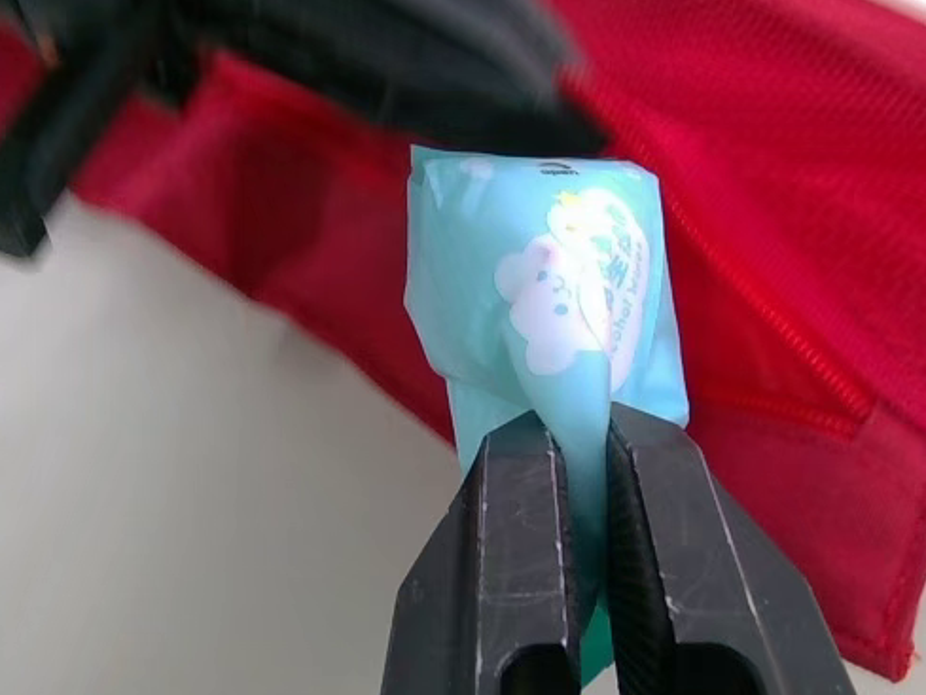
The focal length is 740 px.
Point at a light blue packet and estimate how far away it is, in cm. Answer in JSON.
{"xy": [538, 285], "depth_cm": 9.2}
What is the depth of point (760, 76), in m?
0.180
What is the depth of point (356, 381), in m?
0.170
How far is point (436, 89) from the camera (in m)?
0.126
